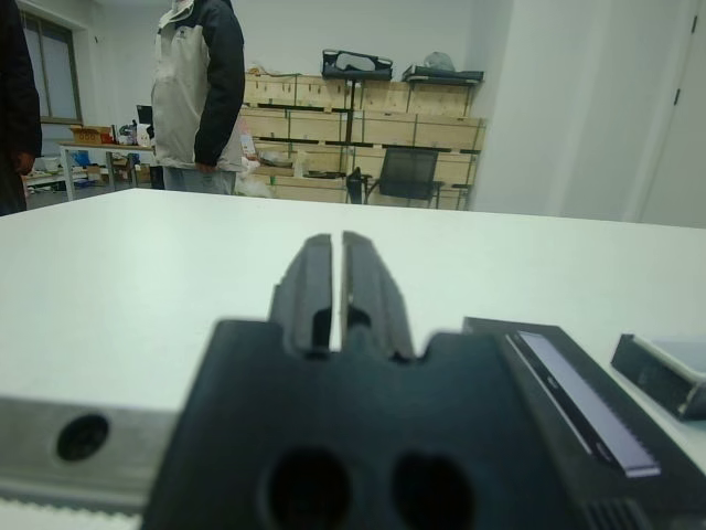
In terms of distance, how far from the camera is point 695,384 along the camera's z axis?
0.13 meters

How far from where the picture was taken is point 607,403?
0.359 ft
